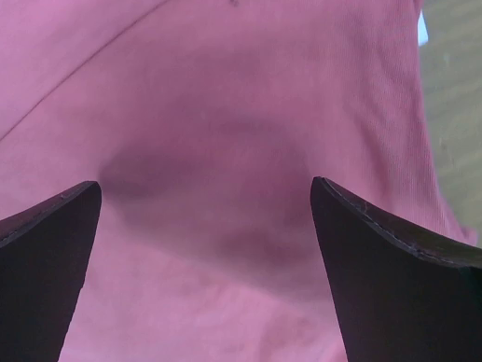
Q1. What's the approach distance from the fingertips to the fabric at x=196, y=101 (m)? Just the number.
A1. 0.040

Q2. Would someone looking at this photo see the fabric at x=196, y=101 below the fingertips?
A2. no

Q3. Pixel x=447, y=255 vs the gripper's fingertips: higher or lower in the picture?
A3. lower

